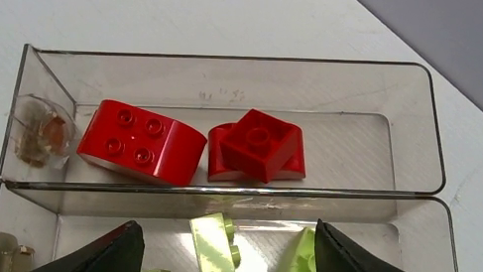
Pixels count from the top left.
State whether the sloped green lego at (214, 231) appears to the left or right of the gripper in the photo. Left
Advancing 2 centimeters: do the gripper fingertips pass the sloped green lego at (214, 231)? No
